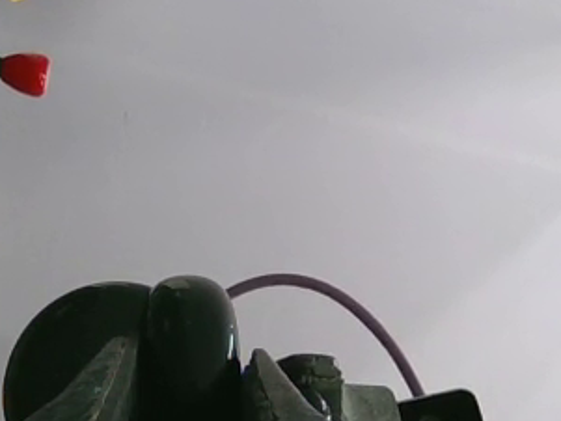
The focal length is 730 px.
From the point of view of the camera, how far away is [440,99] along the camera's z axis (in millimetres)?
865

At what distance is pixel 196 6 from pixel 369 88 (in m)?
0.212

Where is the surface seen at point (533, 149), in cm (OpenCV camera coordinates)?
(29.0, -6.8, 88.6)

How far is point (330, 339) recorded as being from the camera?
79.6cm

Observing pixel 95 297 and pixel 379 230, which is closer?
pixel 95 297

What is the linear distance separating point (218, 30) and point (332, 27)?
13.0 centimetres

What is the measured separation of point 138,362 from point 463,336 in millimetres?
746

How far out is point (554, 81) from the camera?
35.67 inches

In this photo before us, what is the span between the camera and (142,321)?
0.144 m

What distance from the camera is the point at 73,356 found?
0.155 meters

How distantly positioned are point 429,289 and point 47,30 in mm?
499

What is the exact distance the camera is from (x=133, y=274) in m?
0.752

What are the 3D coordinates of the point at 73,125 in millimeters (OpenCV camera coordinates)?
(-216, -89, 752)

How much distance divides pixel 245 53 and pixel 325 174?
6.24 inches

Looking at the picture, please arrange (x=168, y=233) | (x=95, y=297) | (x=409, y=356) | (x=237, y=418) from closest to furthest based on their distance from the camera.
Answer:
(x=237, y=418), (x=95, y=297), (x=168, y=233), (x=409, y=356)

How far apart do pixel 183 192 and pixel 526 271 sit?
1.317ft

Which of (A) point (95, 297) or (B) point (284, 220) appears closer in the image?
(A) point (95, 297)

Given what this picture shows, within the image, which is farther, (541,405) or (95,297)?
(541,405)

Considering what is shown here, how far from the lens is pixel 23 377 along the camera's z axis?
152mm

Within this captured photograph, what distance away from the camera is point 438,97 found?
86.5cm

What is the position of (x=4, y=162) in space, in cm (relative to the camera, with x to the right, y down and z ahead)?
(-28.2, -4.9, 72.7)

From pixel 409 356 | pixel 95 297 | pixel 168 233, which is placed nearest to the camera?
pixel 95 297

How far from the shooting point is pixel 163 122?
779 mm
